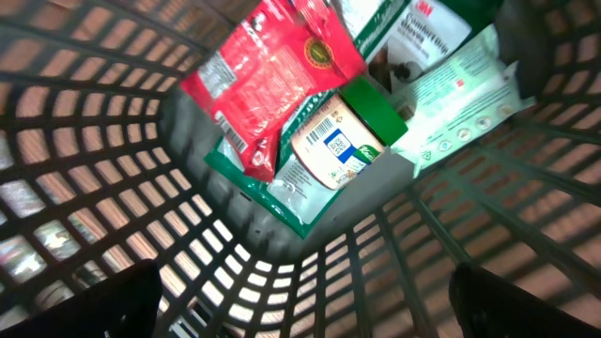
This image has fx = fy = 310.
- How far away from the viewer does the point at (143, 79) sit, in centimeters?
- Approx. 26.9 cm
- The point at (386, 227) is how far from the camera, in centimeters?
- Approx. 27.0 cm
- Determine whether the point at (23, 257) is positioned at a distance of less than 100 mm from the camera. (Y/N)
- N
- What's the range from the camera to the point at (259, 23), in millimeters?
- Approx. 264 mm
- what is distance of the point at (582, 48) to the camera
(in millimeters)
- Approx. 239 mm
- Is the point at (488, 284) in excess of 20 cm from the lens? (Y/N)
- N
